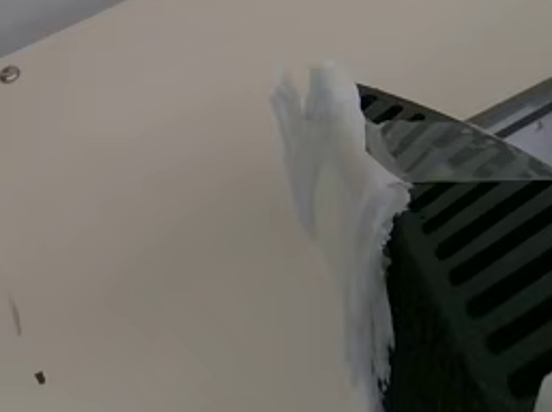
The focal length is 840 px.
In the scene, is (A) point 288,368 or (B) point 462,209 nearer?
(B) point 462,209

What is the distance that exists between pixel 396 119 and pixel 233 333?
0.937 ft

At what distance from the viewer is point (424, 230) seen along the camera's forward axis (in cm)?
9.9

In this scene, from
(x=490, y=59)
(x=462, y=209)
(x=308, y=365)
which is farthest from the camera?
(x=490, y=59)

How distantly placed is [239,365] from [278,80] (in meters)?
0.168

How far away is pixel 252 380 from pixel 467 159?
11.10 inches

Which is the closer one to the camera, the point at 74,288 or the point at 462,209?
the point at 462,209

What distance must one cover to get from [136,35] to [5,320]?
0.200m

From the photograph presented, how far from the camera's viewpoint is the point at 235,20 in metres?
0.507

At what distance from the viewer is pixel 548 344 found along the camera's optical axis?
8.5 centimetres

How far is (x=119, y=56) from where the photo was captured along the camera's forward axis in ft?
1.638

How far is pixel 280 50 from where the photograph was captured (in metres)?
0.488

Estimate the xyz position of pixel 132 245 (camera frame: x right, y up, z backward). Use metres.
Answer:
(-0.072, -0.020, -0.420)

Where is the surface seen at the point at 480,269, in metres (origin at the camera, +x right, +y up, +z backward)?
(0.021, -0.006, -0.094)

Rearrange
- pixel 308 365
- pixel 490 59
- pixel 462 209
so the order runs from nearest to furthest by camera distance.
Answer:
pixel 462 209 → pixel 308 365 → pixel 490 59

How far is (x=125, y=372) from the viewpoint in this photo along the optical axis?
382 millimetres

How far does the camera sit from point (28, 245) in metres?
0.426

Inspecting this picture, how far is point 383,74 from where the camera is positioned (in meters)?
0.471

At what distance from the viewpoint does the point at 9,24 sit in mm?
556

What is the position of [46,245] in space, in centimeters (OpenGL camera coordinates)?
(-11.8, -2.1, -42.5)

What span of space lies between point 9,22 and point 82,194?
0.185 m
